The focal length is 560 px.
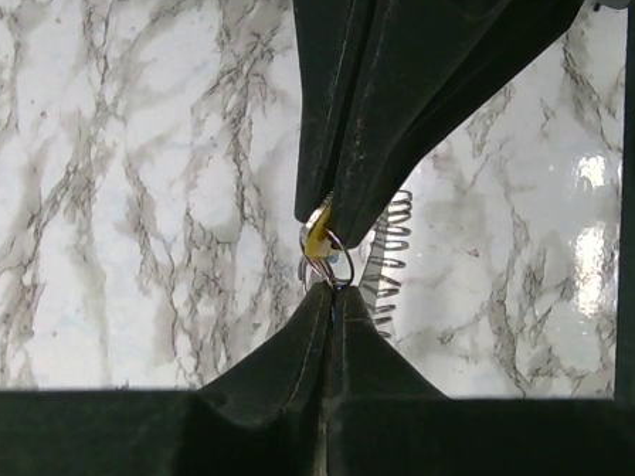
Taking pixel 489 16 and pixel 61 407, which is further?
pixel 489 16

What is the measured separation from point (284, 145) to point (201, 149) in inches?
2.99

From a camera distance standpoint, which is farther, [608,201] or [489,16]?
[608,201]

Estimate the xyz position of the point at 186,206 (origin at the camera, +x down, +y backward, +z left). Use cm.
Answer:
(-2.8, -49.5, 11.4)

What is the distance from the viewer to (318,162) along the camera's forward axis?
11.8cm

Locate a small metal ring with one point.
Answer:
[336,267]

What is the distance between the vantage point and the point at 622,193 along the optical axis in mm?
417

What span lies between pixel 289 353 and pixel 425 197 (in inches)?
14.50

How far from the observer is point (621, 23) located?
17.47 inches

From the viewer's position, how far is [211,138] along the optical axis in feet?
1.654

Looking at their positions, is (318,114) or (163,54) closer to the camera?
(318,114)

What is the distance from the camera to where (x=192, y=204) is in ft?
1.618

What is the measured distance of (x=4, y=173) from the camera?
0.544 meters

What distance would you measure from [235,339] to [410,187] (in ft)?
0.618

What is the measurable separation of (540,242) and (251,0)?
0.347 m

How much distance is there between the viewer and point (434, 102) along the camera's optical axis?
0.114 m

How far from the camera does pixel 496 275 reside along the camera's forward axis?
0.423 metres

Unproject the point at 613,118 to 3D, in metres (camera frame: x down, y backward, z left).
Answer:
(-0.097, -0.429, -0.239)
